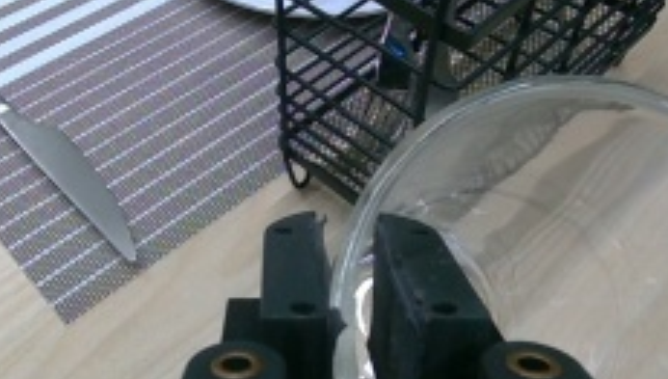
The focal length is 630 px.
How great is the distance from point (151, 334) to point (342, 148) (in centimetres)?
12.2

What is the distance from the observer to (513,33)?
0.365 m

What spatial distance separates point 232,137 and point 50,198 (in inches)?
3.64

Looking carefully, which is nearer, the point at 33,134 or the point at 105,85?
the point at 33,134

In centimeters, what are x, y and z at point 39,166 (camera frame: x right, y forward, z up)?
(-14.3, 29.5, 1.1)

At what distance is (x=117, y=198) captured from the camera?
0.289 m

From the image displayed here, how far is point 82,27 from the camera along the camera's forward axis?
0.368 meters

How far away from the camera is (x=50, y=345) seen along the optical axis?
241mm

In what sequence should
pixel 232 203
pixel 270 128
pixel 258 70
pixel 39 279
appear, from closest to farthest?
pixel 39 279
pixel 232 203
pixel 270 128
pixel 258 70

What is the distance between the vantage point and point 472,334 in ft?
0.258

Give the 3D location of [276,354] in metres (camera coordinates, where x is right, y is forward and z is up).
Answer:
(-0.007, 0.073, -0.020)

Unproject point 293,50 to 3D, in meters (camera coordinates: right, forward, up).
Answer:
(-0.023, 0.353, 0.077)

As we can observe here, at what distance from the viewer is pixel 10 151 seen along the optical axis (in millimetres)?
304

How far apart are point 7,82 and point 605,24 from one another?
0.330 meters

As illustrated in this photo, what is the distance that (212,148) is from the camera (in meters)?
0.311

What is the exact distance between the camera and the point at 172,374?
0.776 ft

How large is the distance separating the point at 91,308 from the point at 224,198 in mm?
78

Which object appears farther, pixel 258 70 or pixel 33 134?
pixel 258 70

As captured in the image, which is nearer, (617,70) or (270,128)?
(270,128)

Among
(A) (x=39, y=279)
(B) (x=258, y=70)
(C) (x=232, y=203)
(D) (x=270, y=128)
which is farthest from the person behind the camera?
(B) (x=258, y=70)

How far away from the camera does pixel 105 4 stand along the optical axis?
1.253ft

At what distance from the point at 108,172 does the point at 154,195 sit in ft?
0.093

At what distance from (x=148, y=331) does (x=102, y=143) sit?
0.362 feet
